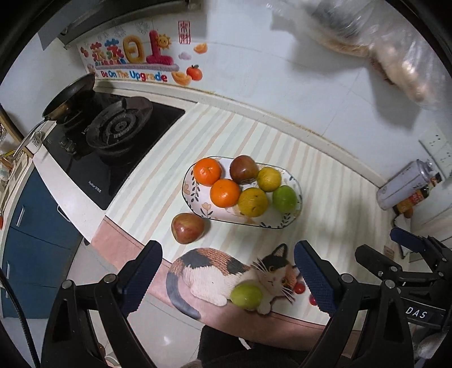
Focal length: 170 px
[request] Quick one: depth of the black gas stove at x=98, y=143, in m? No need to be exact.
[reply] 0.41m
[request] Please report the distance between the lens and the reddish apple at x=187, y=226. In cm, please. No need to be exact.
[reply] 31cm
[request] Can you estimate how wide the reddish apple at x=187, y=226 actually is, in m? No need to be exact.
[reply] 0.06m
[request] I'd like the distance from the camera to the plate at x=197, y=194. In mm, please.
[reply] 389mm
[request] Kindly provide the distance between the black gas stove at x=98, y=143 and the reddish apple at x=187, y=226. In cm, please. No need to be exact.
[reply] 41cm
